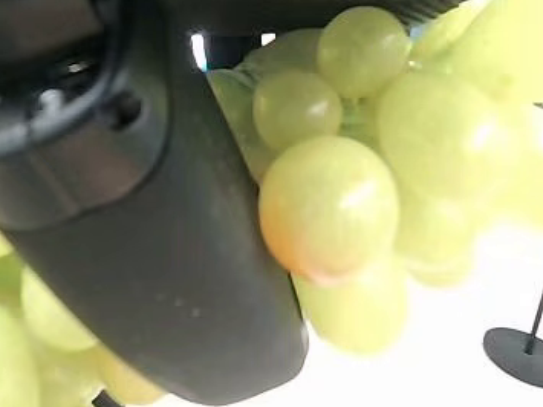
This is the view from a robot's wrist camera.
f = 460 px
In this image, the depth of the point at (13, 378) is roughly 8.4 centimeters.
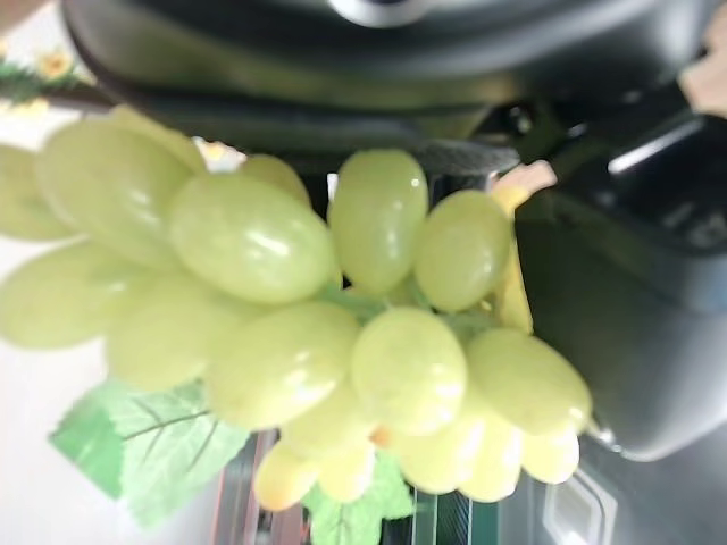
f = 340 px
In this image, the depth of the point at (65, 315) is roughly 6.7 centimeters.
